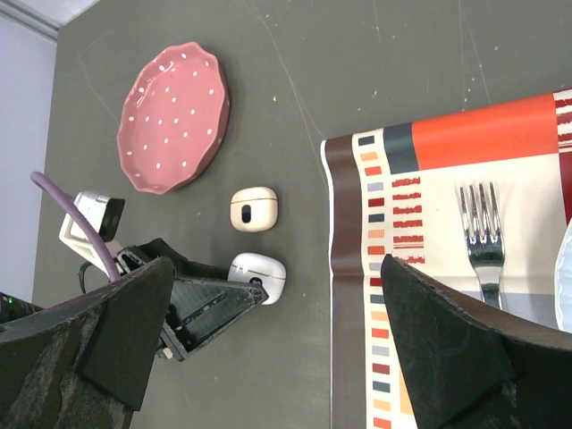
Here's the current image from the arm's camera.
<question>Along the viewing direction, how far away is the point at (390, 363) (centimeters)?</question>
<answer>I'd estimate 28.2cm.</answer>
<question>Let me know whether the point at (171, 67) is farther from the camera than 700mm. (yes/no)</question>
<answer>no</answer>
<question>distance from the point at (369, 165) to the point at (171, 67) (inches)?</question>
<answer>The distance is about 12.6in.</answer>
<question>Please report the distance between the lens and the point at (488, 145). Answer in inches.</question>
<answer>10.1in.</answer>
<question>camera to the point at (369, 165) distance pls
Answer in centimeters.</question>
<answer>Looks like 30.6cm.</answer>
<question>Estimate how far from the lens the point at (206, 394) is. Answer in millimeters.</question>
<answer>About 379mm.</answer>
